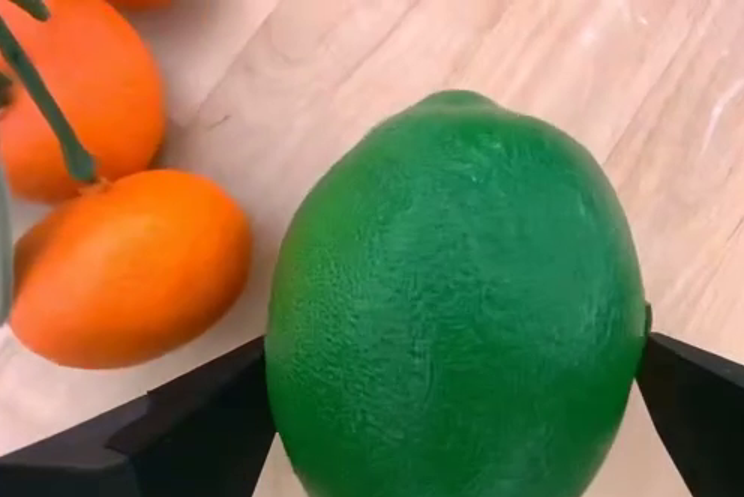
[request] After an up-down flip of the picture, where would the oranges sit relative to the green lime: right or left? Format: JSON
[reply] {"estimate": "left"}
[request] Between the green lime and the oranges, which would max() with key set to pixel x return, the green lime or the oranges? Format: JSON
[reply] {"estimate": "the green lime"}
